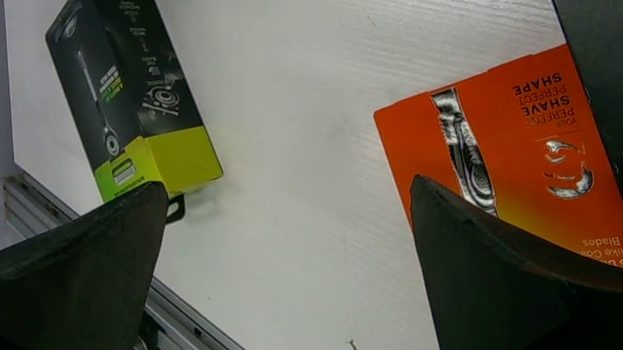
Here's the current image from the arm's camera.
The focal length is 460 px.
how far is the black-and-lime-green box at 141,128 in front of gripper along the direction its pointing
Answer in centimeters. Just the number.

13

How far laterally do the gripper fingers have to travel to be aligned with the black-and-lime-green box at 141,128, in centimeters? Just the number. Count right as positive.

-11

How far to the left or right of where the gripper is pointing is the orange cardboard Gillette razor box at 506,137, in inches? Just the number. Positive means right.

4

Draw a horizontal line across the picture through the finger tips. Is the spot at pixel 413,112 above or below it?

above

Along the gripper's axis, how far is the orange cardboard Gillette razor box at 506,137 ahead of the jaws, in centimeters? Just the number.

5

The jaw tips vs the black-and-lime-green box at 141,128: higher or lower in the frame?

lower

